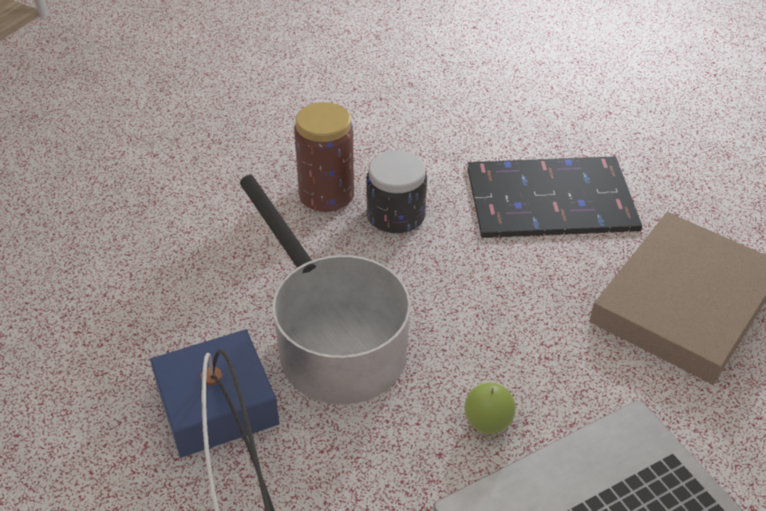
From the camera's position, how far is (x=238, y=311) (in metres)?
1.295

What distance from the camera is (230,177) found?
4.899 ft

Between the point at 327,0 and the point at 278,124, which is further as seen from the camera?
the point at 327,0

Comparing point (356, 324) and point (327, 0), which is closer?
point (356, 324)

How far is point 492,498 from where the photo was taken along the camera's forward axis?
42.55 inches

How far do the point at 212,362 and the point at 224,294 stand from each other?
20.0 cm

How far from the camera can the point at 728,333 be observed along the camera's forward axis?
122.2cm

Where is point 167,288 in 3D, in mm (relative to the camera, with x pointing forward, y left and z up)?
(1324, 298, -46)

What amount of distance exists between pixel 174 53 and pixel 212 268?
56.3 centimetres

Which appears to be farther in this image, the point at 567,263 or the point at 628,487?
the point at 567,263

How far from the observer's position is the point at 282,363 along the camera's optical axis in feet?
3.951

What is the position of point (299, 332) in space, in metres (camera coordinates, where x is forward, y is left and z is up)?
(1.264, 0.110, -0.102)

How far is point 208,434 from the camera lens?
111.9 centimetres

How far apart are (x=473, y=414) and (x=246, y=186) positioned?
1.439 feet

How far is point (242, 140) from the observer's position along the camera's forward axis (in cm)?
156.0

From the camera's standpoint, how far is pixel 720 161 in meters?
1.529

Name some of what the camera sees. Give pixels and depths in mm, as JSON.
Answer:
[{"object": "book", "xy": [551, 197], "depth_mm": 1448}]

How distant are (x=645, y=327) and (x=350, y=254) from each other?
0.421 meters
